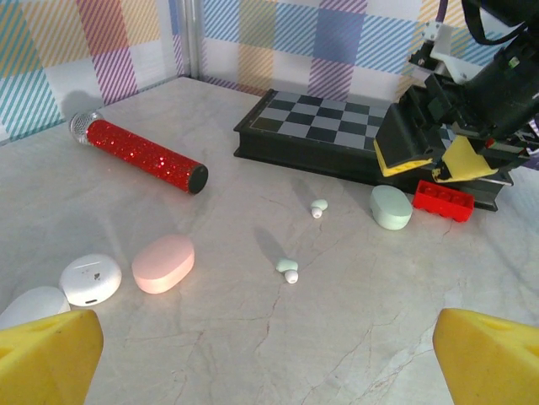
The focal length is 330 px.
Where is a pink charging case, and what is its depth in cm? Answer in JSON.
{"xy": [160, 266], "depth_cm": 28.4}
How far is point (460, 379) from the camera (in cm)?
8.2
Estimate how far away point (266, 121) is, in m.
0.490
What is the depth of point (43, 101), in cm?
52.8
